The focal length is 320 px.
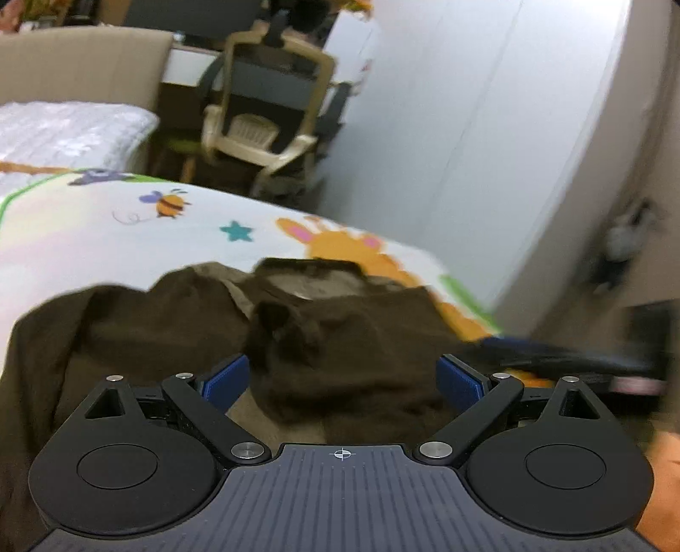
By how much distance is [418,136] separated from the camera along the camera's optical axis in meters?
1.056

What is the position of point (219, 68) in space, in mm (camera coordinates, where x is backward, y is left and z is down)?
(-1009, 479, -826)

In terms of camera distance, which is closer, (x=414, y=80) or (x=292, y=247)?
(x=292, y=247)

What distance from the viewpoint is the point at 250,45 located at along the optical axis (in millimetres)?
915

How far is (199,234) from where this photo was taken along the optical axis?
35.0 cm

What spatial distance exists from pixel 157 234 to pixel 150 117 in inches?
35.26

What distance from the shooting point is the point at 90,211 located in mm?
289

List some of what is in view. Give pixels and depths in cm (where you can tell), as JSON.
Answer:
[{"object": "bed", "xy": [106, 238], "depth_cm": 27.2}, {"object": "dark brown garment", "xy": [341, 336]}]

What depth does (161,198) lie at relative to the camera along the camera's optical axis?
1.197 feet

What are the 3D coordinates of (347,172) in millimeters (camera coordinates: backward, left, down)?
(-1454, -33, -489)

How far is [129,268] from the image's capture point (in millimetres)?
256

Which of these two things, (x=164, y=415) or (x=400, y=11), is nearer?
(x=164, y=415)

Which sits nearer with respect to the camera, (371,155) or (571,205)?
(571,205)

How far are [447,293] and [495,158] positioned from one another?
22.09 inches

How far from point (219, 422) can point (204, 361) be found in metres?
0.138

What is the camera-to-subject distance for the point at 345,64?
137.0 cm

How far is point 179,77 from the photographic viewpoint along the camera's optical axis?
997 millimetres

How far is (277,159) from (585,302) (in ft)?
4.301
